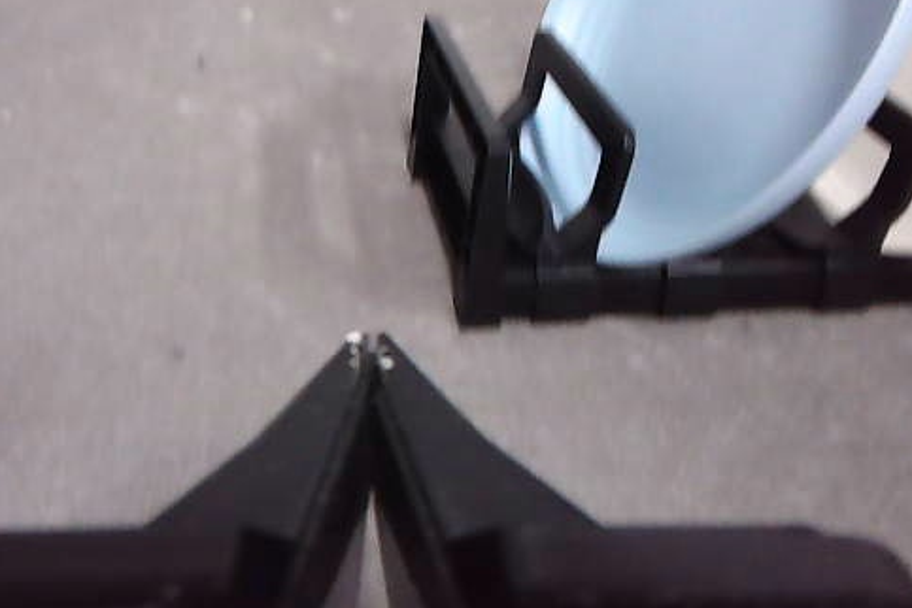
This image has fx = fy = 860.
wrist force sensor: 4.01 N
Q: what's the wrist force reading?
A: The wrist force sensor reads 4.01 N.
Q: Shift the hand to face the blue plate near 763,19: how much over and up or down in cm?
A: 14.9 cm to the right and 1.8 cm up
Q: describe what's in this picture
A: A light blue plate is propped in a black rack on a grey surface.
Q: Along the line the hand is pointing, how far ahead of the fingertips does the blue plate near 763,19 lie in cm?
A: 21.2 cm
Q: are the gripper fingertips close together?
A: Yes, nearly touching.
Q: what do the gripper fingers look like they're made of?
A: They look like they're made of plastic.
